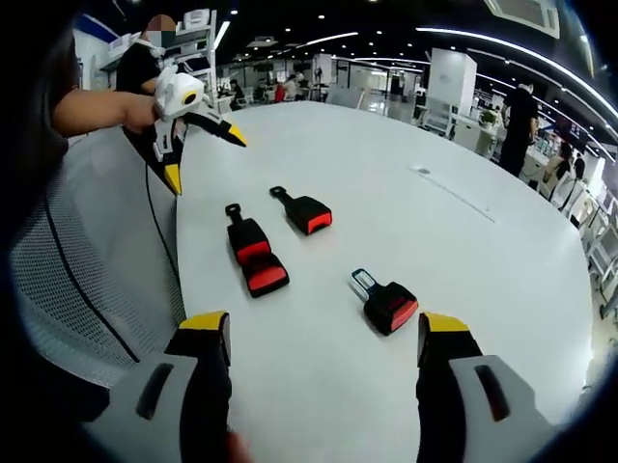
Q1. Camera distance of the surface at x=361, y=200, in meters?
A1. 0.417

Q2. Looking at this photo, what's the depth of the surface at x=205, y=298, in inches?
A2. 9.2

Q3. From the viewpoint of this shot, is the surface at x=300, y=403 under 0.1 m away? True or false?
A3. False

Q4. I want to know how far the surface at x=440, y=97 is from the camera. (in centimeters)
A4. 259.1

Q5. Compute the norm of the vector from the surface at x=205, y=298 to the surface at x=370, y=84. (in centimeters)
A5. 572.1

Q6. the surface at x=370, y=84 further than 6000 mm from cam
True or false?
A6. False

